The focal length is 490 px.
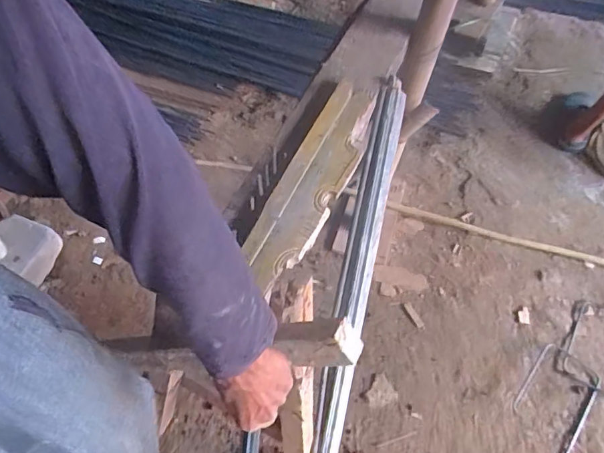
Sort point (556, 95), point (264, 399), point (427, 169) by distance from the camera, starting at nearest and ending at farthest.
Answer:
point (264, 399) < point (427, 169) < point (556, 95)

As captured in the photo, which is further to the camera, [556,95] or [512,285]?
[556,95]

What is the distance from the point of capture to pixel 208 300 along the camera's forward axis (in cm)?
40.9

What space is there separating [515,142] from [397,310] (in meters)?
0.890

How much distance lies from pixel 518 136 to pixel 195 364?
5.341 feet

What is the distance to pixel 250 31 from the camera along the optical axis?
2.598 metres

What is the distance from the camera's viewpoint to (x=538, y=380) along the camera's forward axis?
1358 mm

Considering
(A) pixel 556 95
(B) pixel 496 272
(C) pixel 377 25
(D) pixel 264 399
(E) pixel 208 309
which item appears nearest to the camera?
(E) pixel 208 309

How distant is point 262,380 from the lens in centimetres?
53.4

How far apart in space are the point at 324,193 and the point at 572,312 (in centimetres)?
113.8

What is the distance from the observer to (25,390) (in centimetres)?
48.8

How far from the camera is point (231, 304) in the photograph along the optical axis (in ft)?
1.403

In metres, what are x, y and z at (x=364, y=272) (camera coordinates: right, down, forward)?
(0.118, 0.088, 0.936)

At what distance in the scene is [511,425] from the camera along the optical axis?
4.224ft

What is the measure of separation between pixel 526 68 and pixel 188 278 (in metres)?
2.206

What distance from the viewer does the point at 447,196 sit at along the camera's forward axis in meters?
1.802

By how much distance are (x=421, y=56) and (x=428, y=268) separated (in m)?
0.797

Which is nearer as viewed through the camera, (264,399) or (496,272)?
(264,399)

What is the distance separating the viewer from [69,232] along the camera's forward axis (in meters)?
1.668

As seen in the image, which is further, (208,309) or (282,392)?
(282,392)

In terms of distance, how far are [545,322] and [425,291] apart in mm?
354

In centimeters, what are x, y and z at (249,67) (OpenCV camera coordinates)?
(-27.7, -83.7, 260.0)

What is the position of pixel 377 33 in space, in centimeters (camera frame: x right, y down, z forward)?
(16.3, -41.5, 106.3)
